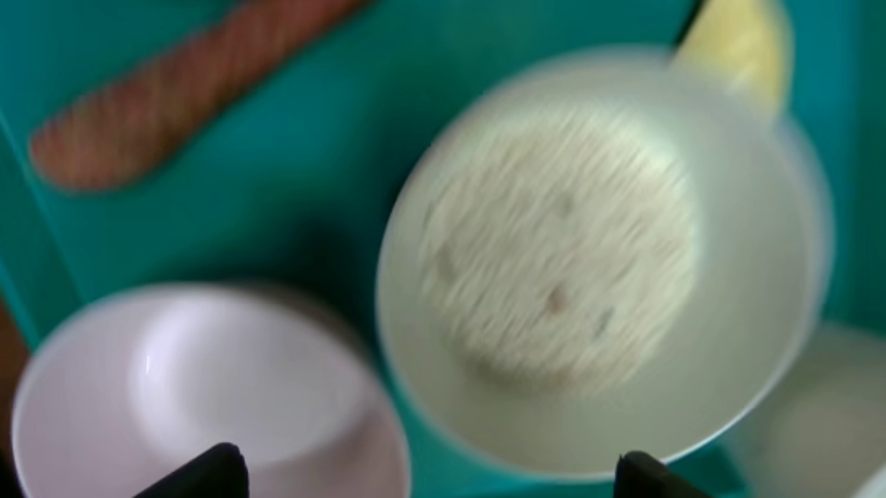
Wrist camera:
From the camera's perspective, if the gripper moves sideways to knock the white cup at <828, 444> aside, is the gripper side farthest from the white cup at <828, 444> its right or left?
left
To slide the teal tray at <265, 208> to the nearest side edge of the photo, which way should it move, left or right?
left
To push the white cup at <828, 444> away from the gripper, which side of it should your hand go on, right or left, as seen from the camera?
left
